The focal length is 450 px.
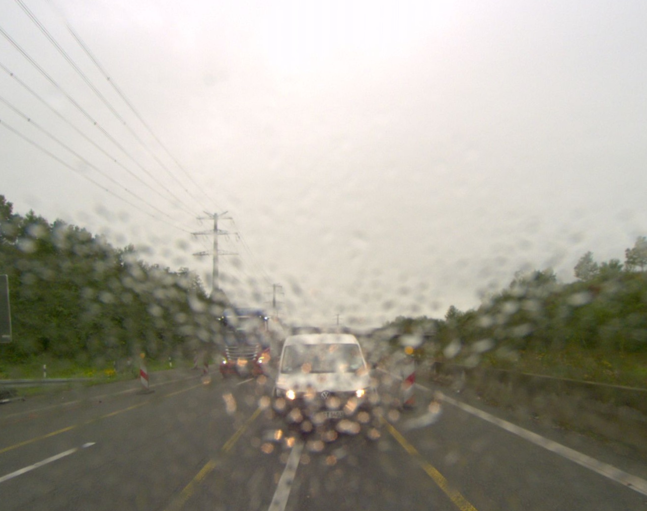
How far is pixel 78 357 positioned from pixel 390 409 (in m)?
31.8

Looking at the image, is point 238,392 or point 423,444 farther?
point 238,392

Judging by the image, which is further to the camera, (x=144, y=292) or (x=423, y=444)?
(x=144, y=292)

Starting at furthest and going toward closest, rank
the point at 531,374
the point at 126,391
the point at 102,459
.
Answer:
1. the point at 126,391
2. the point at 531,374
3. the point at 102,459

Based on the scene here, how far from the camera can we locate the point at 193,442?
24.7 ft

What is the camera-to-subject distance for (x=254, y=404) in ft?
40.1

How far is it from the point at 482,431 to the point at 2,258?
45075mm

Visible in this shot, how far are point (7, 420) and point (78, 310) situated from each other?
100 feet

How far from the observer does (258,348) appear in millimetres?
22469

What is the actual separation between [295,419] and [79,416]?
7460 millimetres

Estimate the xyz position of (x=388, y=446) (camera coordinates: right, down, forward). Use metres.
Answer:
(1.04, 3.08, 6.93)

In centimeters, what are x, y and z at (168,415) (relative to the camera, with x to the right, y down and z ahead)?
(-398, 401, 1070)

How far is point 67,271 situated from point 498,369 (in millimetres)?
46051

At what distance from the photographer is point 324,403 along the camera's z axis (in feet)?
21.2

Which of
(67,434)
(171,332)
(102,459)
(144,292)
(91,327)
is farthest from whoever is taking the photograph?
(144,292)

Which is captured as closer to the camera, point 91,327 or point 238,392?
point 238,392

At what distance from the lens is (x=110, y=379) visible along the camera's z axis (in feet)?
72.8

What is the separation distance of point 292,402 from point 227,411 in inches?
182

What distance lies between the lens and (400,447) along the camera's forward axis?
6903 mm

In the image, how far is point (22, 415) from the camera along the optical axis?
36.3 ft

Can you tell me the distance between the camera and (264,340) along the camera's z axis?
2264 cm

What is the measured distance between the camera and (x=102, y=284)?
49.9 metres

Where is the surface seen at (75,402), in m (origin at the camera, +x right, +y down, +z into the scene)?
(-8.20, 4.76, 13.75)
